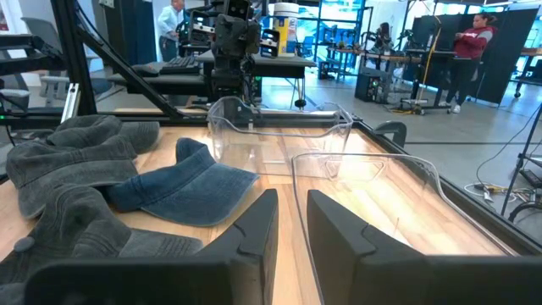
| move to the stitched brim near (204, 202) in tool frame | 10 cm left; 14 cm down; 23 cm forward |
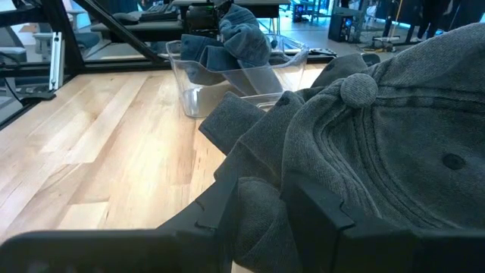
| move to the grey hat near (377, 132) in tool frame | 6 cm right; 2 cm up; 2 cm forward |
